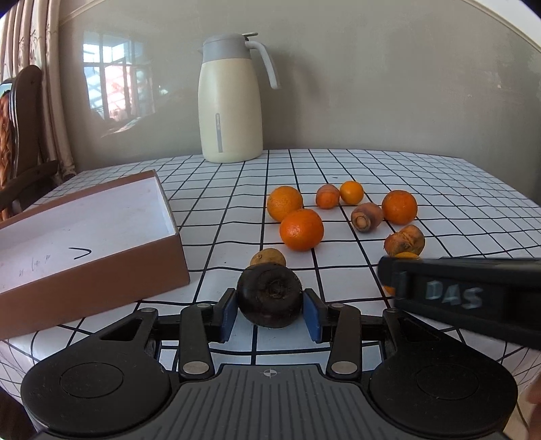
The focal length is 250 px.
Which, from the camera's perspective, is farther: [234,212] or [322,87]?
[322,87]

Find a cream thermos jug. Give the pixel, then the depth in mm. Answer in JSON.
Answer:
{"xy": [231, 102], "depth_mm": 438}

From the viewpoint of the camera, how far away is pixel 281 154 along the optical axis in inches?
21.35

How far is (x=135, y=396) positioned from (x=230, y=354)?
0.335 ft

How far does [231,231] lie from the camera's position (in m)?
0.266

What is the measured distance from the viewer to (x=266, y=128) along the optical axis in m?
0.593

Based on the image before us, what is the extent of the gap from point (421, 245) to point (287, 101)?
0.505 meters

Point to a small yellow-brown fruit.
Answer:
(268,256)

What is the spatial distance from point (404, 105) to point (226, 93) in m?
0.461

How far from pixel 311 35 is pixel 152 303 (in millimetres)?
640

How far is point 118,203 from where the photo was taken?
320 mm

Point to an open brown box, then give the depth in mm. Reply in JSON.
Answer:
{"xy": [85, 234], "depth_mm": 269}

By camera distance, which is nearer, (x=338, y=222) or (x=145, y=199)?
(x=338, y=222)

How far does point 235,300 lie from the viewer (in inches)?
5.51

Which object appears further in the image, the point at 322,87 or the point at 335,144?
the point at 335,144

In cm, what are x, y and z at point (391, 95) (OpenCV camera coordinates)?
(31.5, -36.2, 53.2)

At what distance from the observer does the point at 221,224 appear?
0.924 feet

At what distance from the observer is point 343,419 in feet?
0.139

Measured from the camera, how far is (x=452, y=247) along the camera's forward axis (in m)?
0.220

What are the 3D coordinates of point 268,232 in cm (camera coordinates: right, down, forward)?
(-0.2, -0.2, 26.3)
